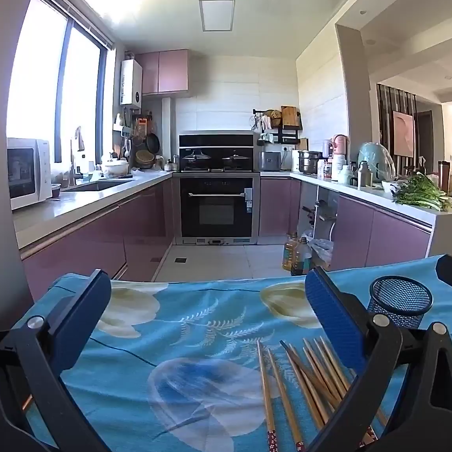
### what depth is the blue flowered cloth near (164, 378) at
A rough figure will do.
Roughly 22 centimeters.

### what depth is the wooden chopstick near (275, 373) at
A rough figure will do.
Roughly 22 centimeters.

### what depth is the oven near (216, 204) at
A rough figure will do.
Roughly 253 centimeters.

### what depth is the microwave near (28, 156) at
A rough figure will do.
Roughly 68 centimeters.

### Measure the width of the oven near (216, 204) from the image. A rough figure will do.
Roughly 82 centimeters.

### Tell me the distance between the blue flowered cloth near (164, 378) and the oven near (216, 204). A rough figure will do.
Roughly 233 centimeters.

